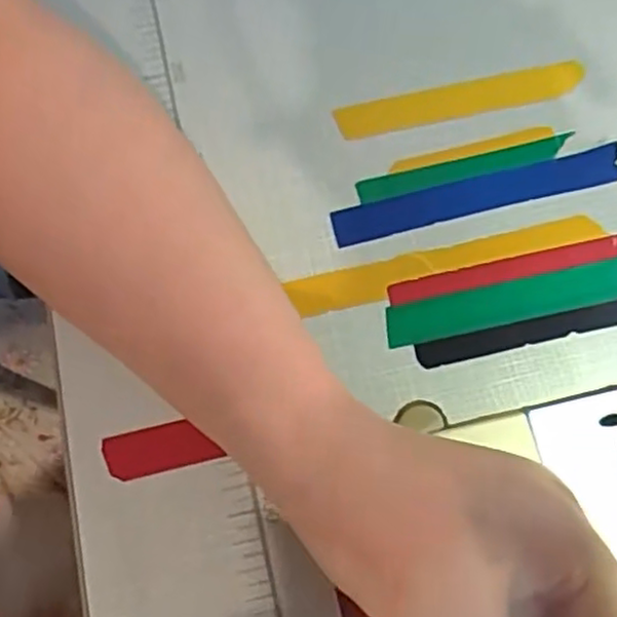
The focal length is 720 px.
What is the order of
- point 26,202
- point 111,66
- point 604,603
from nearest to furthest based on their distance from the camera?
point 604,603 → point 26,202 → point 111,66

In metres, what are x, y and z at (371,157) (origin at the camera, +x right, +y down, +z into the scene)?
(0.027, -0.065, 0.309)

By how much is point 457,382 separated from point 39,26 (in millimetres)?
202

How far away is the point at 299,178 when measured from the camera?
0.308 m

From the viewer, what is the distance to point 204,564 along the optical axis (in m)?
0.260

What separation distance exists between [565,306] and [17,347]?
32.5cm

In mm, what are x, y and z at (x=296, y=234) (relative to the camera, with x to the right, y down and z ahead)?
(-5, -31, 299)

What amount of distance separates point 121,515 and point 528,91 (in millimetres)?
242

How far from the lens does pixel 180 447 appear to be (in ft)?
0.892

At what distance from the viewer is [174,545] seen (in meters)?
0.262

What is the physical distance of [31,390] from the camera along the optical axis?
1.423ft

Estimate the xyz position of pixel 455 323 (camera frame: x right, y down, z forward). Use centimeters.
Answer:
(5.8, 0.6, 28.7)

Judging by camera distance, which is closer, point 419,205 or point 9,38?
point 9,38

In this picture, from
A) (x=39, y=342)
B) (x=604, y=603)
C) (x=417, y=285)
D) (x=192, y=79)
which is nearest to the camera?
(x=604, y=603)

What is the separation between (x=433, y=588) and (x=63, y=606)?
29.4 cm

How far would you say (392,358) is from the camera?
282mm

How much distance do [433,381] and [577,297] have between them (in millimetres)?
69

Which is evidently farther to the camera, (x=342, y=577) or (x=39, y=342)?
(x=39, y=342)

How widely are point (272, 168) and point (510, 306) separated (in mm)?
115

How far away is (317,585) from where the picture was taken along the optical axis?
25.8 cm

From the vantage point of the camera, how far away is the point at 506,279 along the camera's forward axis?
11.51 inches

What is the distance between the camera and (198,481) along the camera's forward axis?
0.268 meters
